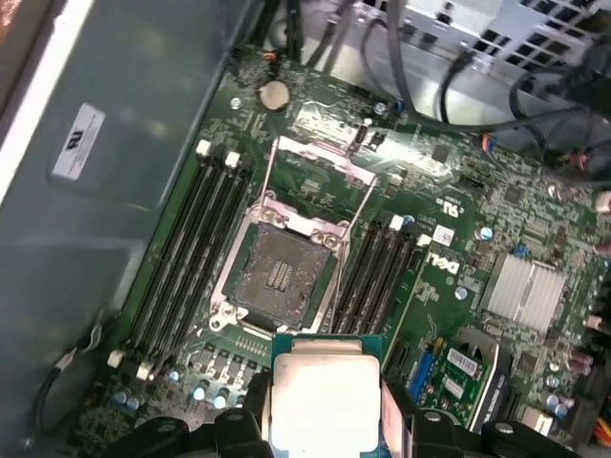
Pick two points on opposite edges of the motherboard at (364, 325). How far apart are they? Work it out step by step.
Actual span ≈ 31.1 cm
Edge pixels: (152, 241), (577, 411)
Span in pixels = √((577 - 152)² + (411 - 241)²) = 458 px
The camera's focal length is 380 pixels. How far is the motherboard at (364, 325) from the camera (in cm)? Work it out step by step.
Distance = focal length · actual span / span in pixels = 380 · 31.1 / 458 = 25.8 cm
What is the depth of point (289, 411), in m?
0.15
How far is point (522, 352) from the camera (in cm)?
26.1
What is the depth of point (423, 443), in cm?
9.7
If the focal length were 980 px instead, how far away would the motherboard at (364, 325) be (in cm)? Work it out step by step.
Distance = focal length · actual span / span in pixels = 980 · 31.1 / 458 = 66.5 cm
